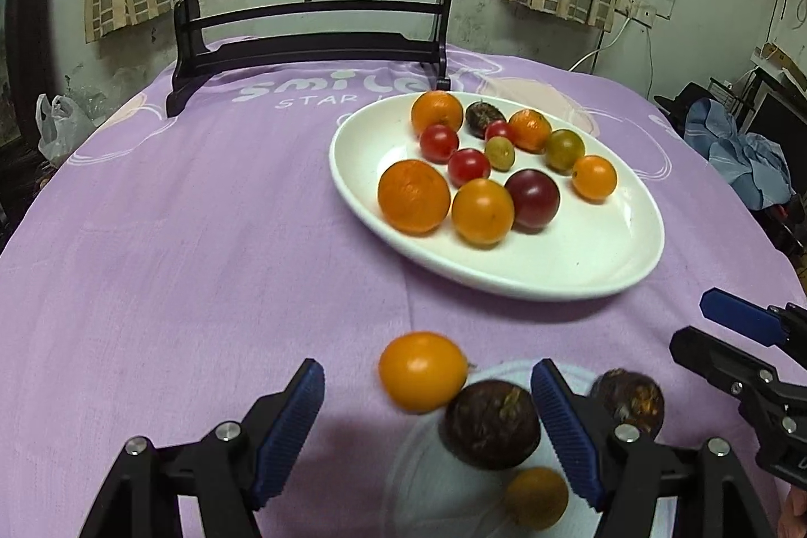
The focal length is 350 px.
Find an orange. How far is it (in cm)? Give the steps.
Location: (412, 192)
Endpoints: (386, 170), (439, 224)
Apparent span = √((439 - 386)² + (224 - 170)²) = 76 px
Real span ≈ 4.3 cm
Depth = focal length × real span / apparent span = 350 × 4.3 / 76 = 19.8 cm
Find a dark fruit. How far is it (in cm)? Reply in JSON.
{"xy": [490, 424], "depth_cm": 12.8}
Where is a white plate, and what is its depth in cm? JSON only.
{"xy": [593, 251], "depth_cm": 22.1}
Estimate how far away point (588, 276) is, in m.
0.20
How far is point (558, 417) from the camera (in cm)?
8.9
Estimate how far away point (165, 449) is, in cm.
6.4
